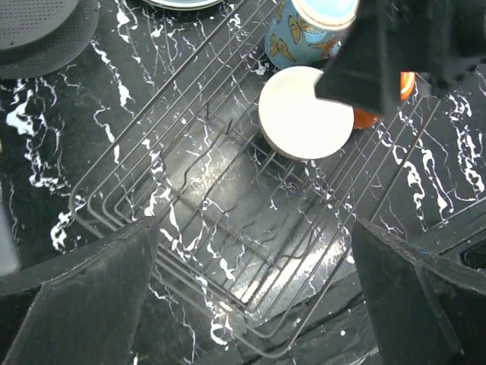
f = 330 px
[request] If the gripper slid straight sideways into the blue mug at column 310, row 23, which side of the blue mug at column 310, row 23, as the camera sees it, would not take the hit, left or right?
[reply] right
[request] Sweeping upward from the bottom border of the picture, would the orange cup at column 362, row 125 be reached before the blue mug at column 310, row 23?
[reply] yes
